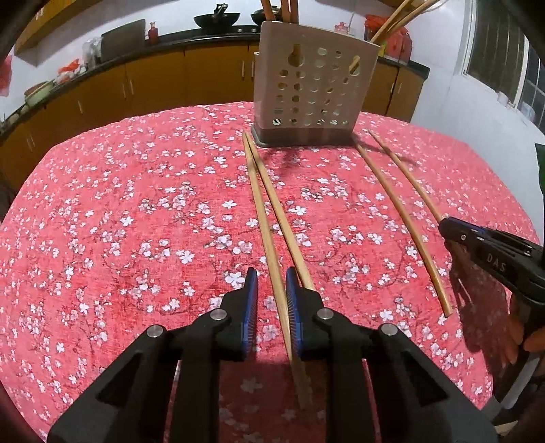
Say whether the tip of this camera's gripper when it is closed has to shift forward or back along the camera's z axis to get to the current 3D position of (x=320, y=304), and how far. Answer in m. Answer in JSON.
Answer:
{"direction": "back", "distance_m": 0.047}

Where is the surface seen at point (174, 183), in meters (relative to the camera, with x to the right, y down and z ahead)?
(-0.092, -0.036, 0.183)

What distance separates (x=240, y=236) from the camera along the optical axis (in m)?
0.151

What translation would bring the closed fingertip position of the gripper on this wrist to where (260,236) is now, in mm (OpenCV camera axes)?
(-8, -24, 22)

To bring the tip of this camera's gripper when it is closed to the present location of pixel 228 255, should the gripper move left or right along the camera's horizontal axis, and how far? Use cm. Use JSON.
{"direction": "left", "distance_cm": 3.0}

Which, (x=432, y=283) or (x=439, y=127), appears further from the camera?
(x=439, y=127)

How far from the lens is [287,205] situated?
0.174 meters

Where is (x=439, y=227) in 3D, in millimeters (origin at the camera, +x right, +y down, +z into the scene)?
(178, 6, 172)

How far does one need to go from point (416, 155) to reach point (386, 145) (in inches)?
2.48

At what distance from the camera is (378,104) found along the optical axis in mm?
1385

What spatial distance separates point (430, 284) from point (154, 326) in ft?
0.622

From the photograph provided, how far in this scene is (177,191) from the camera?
175mm

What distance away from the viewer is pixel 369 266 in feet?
0.465

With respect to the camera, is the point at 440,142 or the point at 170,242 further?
the point at 440,142

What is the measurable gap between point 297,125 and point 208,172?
0.112 m

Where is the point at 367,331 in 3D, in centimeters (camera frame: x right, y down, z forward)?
(3.8, 4.4, 6.9)

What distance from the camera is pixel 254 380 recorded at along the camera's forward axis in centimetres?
8.9

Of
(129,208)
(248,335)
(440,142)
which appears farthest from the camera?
(440,142)

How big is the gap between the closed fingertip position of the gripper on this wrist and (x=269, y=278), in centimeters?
0.3

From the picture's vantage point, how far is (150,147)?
0.224 metres

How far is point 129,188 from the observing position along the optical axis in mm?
174

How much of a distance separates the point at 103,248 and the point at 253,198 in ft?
0.447

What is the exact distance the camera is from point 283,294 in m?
0.123

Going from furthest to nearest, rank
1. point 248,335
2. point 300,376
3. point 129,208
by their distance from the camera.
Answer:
point 129,208 → point 300,376 → point 248,335

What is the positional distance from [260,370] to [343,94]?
264 millimetres

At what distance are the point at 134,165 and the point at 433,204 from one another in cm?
35.5

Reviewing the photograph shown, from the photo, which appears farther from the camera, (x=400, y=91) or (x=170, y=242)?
(x=400, y=91)
